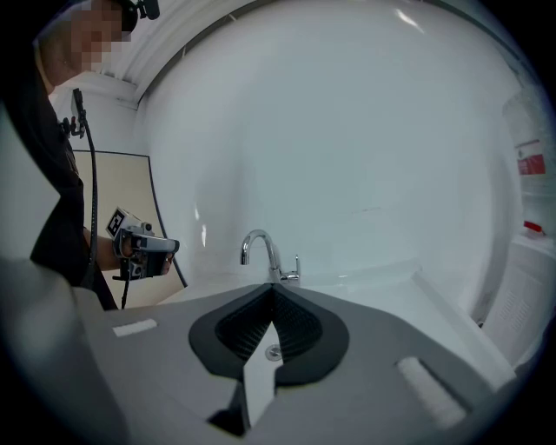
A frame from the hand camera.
> Determine whether the spot at (168, 131) is located at a distance greater than 400 millimetres from the camera. Answer yes or no.
Yes.
> Is the spot at (331, 132) at a shallower depth than the spot at (286, 268)? Answer yes or no.
Yes.
> From where this photo was taken, how far away is the spot at (334, 251)?
That's 429 millimetres.
> Judge whether the spot at (220, 168) lies more than 790 millimetres away from the camera. Answer yes or no.
No.
> Please give distance of the spot at (317, 288) from the spot at (331, 132).
Close to 546 millimetres.
> Estimate the camera's range to the spot at (317, 288).
The spot at (317, 288) sits about 434 millimetres away.
> What's the distance from my viewpoint to the spot at (315, 144)?
Depth: 402 millimetres.
